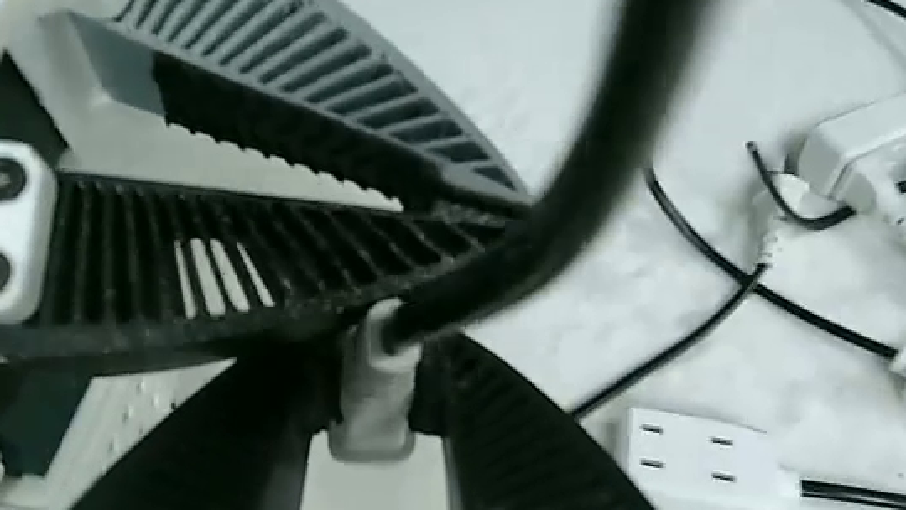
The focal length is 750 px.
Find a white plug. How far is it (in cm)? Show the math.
Position in the image: (369, 373)
Opposite edges: (340, 378), (415, 384)
Size in the image = √((415 − 340)² + (384 − 378)²) = 75 px
Real size ≈ 1.2 cm
Depth = focal length × real size / size in the image = 750 × 1.2 / 75 = 12.0 cm
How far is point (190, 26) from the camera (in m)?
0.106
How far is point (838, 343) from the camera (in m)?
0.290
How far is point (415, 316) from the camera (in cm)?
10.3
